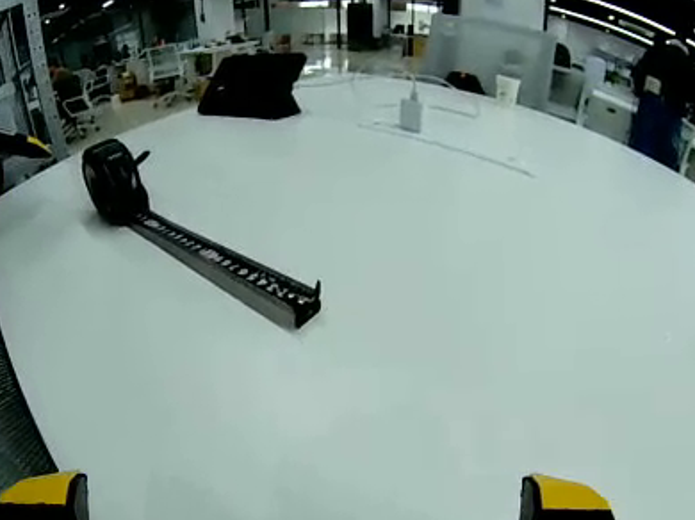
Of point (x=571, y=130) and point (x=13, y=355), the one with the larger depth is point (x=571, y=130).
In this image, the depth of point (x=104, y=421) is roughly 0.168 m.
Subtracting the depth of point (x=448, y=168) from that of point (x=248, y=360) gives -0.231 m.
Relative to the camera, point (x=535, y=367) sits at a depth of 0.210 m.
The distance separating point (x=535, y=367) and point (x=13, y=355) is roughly 0.371 m.
